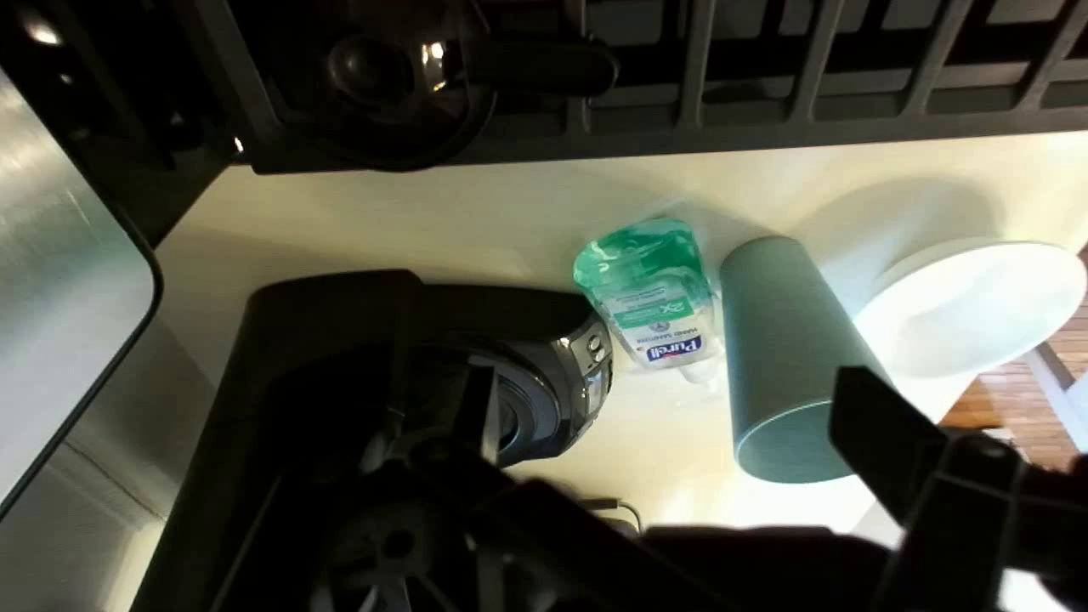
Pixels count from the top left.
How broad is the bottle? approx. 0.063 metres
